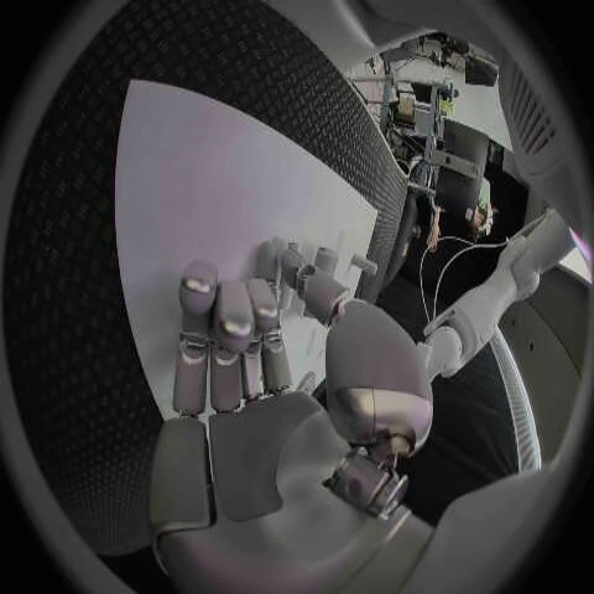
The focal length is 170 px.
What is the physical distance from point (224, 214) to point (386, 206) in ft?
1.42

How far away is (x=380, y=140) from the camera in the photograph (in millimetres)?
245

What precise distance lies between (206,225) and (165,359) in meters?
0.08

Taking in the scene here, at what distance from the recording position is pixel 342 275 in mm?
275

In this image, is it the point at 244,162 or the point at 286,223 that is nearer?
the point at 244,162

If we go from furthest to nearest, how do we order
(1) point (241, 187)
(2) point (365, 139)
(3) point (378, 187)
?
(3) point (378, 187)
(2) point (365, 139)
(1) point (241, 187)

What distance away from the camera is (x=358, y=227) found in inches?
10.50

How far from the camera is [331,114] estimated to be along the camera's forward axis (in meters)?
0.13

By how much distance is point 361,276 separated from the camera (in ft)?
1.25

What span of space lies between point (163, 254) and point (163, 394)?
0.09m

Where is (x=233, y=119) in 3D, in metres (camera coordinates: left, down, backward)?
(0.037, -0.087, -0.077)

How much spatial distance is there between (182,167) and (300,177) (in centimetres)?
9.9

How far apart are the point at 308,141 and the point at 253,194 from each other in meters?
0.07

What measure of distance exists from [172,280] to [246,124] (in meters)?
0.09

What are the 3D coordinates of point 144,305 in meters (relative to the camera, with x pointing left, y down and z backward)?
(0.089, 0.004, -0.076)

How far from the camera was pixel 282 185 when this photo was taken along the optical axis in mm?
125

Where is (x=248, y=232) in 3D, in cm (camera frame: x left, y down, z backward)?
(3.3, -3.9, -11.8)

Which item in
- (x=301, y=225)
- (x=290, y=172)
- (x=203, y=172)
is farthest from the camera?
(x=301, y=225)

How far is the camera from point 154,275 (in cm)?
7.7

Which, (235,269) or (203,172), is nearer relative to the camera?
(203,172)

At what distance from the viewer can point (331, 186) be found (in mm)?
174

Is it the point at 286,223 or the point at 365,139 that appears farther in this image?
the point at 365,139

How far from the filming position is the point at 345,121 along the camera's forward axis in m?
0.15
